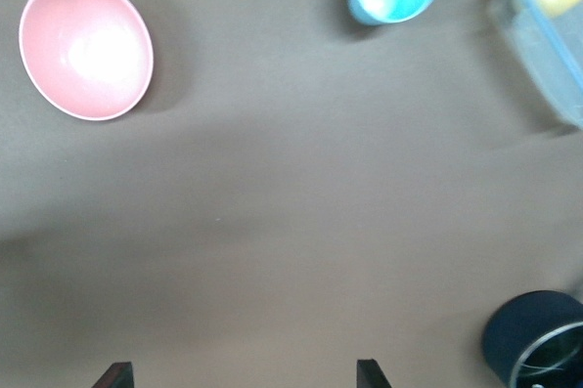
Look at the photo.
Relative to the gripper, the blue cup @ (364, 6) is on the right.
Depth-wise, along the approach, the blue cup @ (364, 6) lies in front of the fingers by 9.4 in.
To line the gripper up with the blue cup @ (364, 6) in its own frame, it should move 4.1 in to the right and 10.0 in up.
